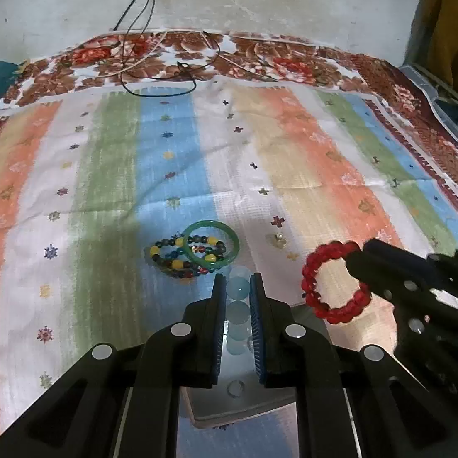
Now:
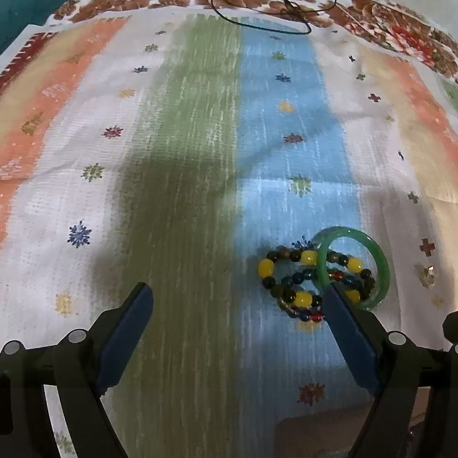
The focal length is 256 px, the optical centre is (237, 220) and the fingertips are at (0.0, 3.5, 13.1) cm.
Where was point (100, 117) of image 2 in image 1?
[52, 183]
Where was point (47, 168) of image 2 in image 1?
[24, 218]
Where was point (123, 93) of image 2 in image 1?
[65, 165]
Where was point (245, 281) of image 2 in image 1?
[143, 260]
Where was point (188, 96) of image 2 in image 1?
[104, 161]
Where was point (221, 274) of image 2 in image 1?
[130, 259]
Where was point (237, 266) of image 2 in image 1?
[138, 253]
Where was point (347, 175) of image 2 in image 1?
[206, 189]
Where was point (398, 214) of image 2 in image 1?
[248, 205]
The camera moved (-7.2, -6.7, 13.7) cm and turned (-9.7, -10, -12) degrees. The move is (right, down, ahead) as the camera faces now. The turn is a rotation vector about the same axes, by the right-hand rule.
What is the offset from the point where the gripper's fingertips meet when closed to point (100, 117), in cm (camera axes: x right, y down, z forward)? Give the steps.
Same point in image 1: (52, 183)
Lens distortion: too large to triangulate
Depth: about 23.5 cm
Right of the camera: about -15.1 cm
Down from the camera: about -11.3 cm
Offset = (right, down, depth) - fingertips = (-15.1, -11.3, 23.5) - (0.0, 3.5, 13.1) = (-15.1, -14.8, 10.4) cm
Would closing now pinch that exact spot? no
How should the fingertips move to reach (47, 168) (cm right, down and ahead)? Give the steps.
Same point in image 1: (24, 218)
Lens distortion: too large to triangulate
Depth: about 20.1 cm
Right of the camera: about -19.2 cm
Down from the camera: about -5.2 cm
Offset = (right, down, depth) - fingertips = (-19.2, -5.2, 20.1) - (0.0, 3.5, 13.1) = (-19.2, -8.7, 7.0) cm
Would closing now pinch that exact spot? no
